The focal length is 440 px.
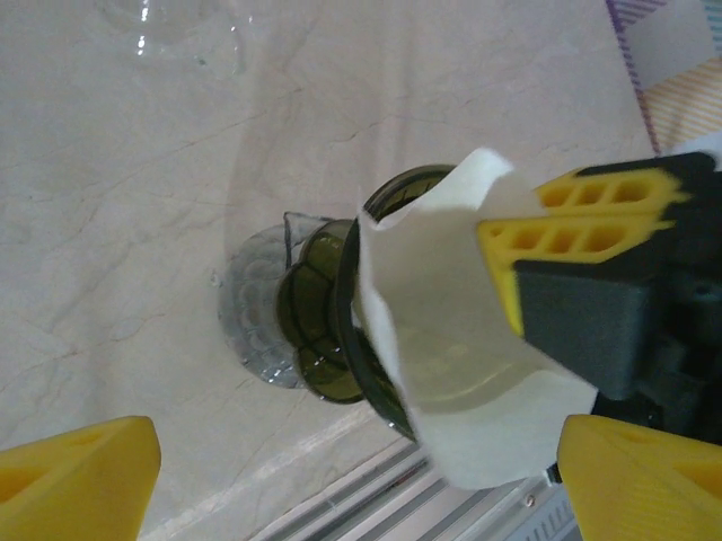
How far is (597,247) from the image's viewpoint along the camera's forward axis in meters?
0.123

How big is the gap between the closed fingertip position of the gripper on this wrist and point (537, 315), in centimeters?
7.0

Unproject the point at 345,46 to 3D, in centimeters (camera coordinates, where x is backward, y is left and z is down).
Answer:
(-36.3, 0.7, -18.6)

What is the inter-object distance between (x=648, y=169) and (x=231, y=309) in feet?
0.789

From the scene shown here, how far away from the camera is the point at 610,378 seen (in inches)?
4.95

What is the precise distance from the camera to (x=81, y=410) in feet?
0.806

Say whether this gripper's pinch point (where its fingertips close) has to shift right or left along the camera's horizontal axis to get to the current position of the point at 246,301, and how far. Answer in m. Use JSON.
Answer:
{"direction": "left", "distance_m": 0.070}

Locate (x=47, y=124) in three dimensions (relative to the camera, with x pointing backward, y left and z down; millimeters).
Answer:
(-255, 179, -86)

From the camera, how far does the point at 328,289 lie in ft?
0.701

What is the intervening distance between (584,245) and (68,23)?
12.35 inches

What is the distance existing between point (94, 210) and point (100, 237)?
0.055 feet

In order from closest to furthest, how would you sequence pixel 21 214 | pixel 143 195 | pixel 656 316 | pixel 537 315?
pixel 656 316 < pixel 537 315 < pixel 21 214 < pixel 143 195

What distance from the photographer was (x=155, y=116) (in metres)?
0.284

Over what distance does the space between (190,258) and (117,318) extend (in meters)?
0.055

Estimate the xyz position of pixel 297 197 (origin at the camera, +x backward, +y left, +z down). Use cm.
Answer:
(-32.6, 4.2, -5.5)

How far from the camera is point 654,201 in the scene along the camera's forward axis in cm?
11.6

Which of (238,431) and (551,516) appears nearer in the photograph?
(238,431)

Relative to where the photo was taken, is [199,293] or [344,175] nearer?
[199,293]

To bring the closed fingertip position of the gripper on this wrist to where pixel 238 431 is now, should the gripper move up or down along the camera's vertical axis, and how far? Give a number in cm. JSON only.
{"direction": "down", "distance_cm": 6.7}

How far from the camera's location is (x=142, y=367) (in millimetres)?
263

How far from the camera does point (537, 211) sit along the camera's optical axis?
14.3 cm

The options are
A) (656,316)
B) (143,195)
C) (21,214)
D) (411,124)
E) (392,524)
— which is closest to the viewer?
(656,316)

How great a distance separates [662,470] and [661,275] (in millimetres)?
50

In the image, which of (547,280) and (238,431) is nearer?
(547,280)

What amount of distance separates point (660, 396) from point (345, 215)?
25.2cm

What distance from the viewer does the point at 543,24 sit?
1.633 ft

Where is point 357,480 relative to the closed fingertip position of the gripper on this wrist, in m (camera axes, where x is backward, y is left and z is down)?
(-0.227, -0.001, 0.116)
